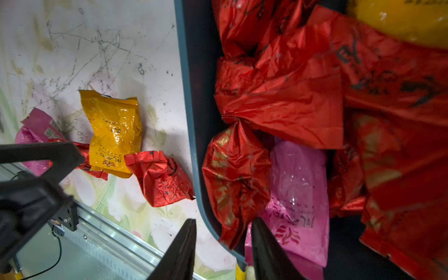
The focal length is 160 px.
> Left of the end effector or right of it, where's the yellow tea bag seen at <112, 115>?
That's left.
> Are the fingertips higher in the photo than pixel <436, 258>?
Yes.
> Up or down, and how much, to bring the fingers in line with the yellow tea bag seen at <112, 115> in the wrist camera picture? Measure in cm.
Go 3.0 centimeters up.
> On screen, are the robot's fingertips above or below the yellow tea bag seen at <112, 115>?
The robot's fingertips appear below the yellow tea bag seen at <112, 115> in the image.
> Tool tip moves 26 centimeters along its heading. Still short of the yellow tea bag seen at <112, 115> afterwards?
No.
